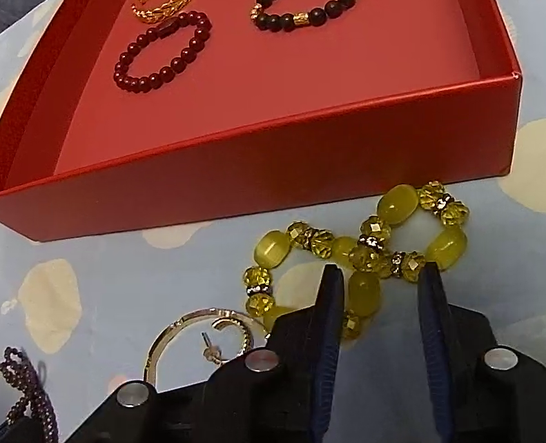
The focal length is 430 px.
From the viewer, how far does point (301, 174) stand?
5.06 inches

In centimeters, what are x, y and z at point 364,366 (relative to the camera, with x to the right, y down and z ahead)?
(2.6, 4.5, 12.3)

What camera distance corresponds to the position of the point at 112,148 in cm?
21.8

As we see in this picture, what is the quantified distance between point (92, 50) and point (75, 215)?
0.15m

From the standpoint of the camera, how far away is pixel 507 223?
118 mm

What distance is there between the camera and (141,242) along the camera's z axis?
183mm

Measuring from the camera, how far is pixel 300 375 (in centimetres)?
8.2

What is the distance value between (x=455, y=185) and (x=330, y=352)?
0.07m

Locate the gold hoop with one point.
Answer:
[246, 338]

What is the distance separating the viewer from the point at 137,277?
17.7cm

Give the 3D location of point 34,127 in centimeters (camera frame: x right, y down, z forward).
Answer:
(-14.6, -4.9, 22.3)

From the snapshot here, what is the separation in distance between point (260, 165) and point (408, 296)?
0.195 feet

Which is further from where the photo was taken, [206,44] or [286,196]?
[206,44]

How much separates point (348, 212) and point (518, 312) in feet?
0.21

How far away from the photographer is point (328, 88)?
0.551 feet

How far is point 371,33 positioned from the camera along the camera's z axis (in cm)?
17.0

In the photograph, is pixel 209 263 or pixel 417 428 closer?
pixel 417 428

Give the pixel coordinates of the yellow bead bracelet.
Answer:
[364, 245]

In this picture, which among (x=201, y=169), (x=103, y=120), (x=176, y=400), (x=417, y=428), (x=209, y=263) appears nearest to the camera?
(x=176, y=400)
